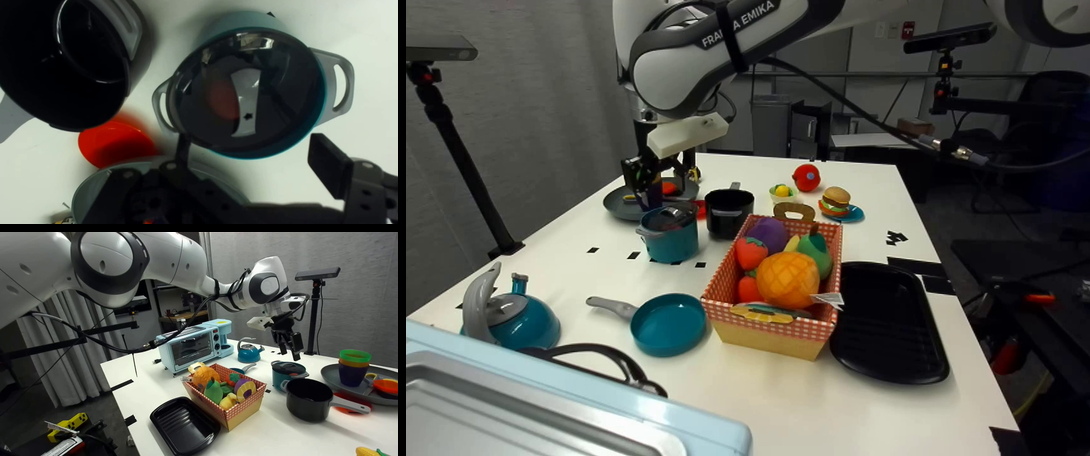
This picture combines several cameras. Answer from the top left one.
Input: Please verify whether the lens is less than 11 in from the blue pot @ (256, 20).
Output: yes
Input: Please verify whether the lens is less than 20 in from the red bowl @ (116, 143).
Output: yes
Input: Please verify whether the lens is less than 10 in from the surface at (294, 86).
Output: yes
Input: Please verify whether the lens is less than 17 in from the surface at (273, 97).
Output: yes
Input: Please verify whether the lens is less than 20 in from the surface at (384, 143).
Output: yes
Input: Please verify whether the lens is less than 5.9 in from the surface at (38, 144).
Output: no
